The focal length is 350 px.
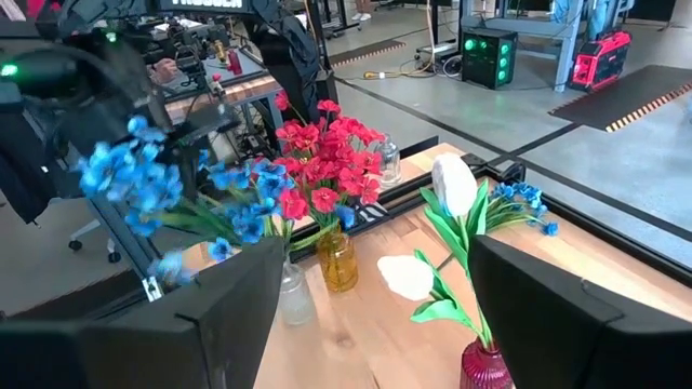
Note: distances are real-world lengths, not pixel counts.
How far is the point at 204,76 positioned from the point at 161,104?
5.440ft

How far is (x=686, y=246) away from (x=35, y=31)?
232.7 centimetres

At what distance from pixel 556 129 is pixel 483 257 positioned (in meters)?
3.080

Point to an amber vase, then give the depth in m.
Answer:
(337,259), 0.591 m

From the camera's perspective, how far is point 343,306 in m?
0.606

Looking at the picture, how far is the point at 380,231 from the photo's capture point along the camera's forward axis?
29.39 inches

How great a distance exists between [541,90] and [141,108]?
373.7 centimetres

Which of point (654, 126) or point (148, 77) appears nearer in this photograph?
point (148, 77)

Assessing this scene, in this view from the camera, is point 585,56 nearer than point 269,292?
No

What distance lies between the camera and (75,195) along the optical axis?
0.328 metres

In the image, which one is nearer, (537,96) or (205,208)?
(205,208)

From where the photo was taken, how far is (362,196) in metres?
0.434

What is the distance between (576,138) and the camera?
8.293ft

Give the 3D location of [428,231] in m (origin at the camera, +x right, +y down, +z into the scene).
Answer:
(0.173, 0.083, 0.723)

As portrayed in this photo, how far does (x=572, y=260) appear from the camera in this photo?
605mm

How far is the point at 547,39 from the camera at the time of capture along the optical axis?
3.284 metres

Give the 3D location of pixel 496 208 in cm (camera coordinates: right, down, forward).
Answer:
(30.9, 3.4, 71.0)

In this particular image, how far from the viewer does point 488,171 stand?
838 millimetres

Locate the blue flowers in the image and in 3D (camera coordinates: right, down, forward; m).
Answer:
(123, 177), at (-0.190, -0.012, 0.300)
